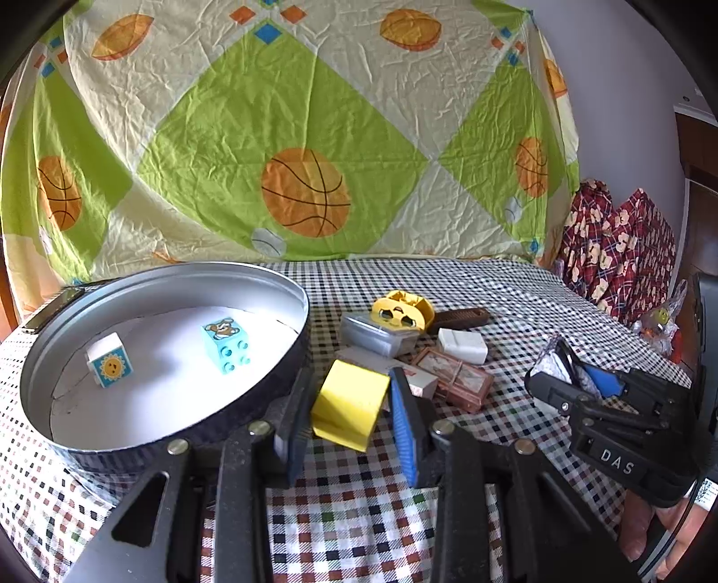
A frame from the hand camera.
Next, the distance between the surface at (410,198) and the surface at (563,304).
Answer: 14.4 inches
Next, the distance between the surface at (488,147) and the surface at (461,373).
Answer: 20.5 inches
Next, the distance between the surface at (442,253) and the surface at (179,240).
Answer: 21.1 inches
